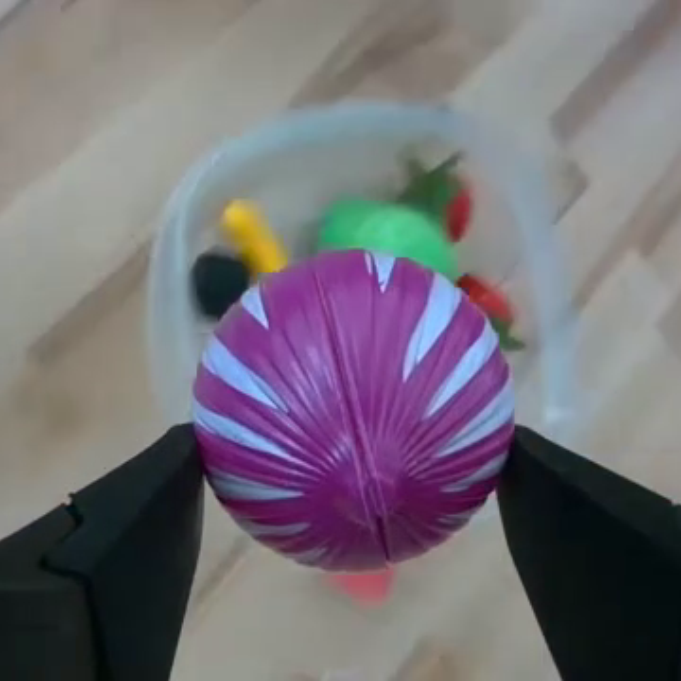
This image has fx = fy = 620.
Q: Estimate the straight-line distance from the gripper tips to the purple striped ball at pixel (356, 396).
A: ~1.8 centimetres.
